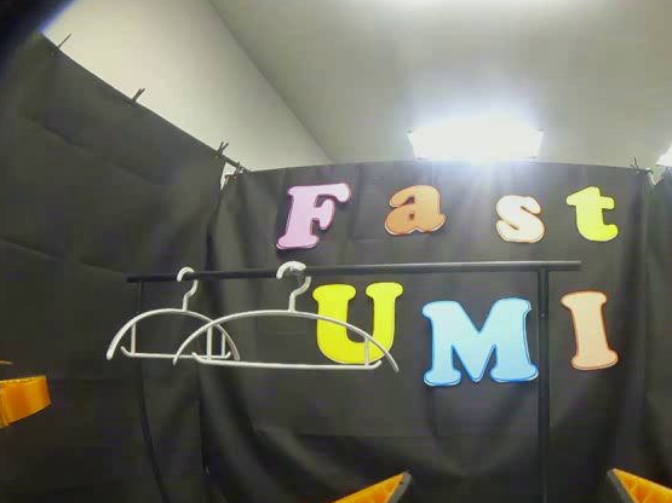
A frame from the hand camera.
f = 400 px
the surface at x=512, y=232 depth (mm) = 1233
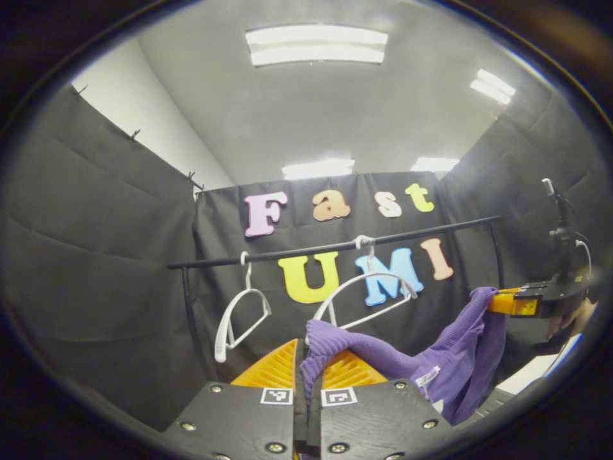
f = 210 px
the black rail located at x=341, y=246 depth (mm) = 443
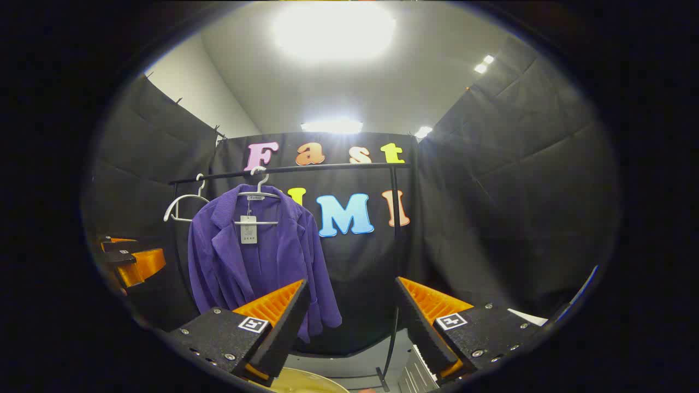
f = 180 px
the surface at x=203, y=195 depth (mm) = 1008
